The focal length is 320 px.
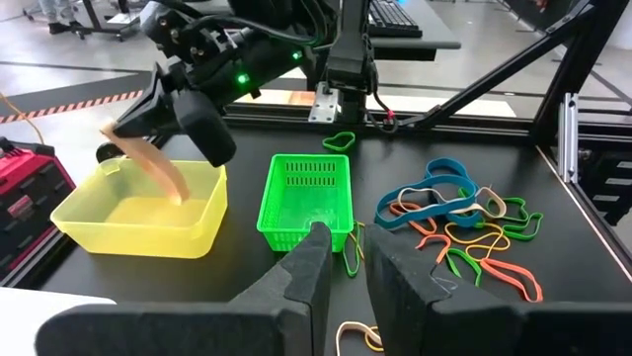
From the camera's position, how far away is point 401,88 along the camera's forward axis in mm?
2700

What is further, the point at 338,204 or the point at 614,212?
the point at 614,212

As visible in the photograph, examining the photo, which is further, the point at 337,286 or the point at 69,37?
the point at 69,37

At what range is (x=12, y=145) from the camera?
1.360 m

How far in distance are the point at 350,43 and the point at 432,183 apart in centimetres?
26.3

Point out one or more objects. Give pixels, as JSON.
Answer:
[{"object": "tan rubber band", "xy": [161, 169]}]

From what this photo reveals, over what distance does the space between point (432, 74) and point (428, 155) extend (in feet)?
8.651

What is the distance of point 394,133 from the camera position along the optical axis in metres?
0.625

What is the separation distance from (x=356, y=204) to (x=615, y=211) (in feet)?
1.948

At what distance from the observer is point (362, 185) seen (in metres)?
0.516

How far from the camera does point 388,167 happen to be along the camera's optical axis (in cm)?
54.8

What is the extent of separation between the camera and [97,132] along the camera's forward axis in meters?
2.206

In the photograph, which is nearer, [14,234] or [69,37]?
[14,234]

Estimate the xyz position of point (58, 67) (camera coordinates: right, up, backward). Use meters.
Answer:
(-2.527, 1.099, -3.072)

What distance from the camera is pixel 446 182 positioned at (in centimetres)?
49.1

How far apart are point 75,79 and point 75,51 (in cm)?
79.6

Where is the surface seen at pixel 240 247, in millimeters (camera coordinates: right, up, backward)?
(-103, -88, -421)

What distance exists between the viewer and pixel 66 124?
2292mm
